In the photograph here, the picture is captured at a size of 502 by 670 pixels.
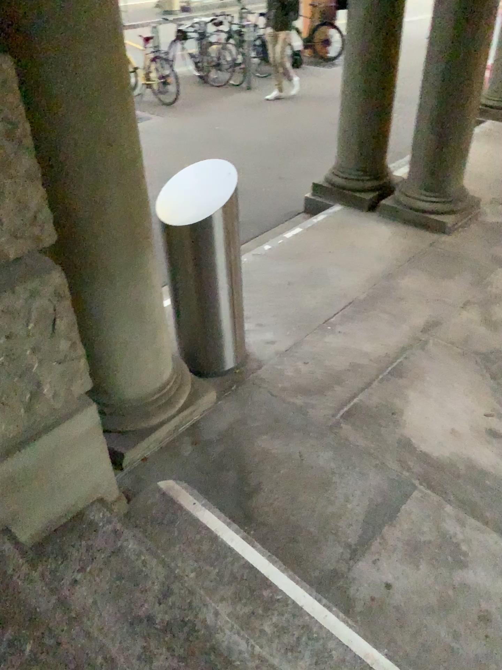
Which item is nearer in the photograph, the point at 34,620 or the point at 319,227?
the point at 34,620

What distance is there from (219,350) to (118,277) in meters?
0.84

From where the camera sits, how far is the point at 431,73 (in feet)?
12.6

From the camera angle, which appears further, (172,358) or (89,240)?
(172,358)

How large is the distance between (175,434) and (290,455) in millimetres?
548

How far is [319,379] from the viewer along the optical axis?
2.91 metres

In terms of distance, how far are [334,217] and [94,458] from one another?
3.19 metres

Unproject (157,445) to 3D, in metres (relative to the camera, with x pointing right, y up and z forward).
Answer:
(-0.43, -0.54, 2.54)

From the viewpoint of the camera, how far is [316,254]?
4.03 meters

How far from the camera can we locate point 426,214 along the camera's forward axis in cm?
428

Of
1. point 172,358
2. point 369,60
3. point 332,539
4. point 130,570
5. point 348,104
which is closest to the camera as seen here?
point 130,570

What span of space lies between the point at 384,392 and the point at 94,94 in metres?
1.92

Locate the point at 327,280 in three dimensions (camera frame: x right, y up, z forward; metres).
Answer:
(0.52, 0.32, 3.73)

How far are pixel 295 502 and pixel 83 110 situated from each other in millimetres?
1679

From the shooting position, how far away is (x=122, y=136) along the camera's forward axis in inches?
74.8

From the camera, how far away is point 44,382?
1.59 m

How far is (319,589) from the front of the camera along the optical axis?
1.99m

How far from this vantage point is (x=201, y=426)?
2.67m

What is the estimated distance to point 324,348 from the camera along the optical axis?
3131 mm

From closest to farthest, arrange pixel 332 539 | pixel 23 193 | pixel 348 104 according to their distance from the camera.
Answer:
pixel 23 193, pixel 332 539, pixel 348 104

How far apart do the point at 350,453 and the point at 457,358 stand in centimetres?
93

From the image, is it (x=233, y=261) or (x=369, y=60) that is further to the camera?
(x=369, y=60)

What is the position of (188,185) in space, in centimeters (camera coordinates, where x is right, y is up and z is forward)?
(-28, 65, 254)
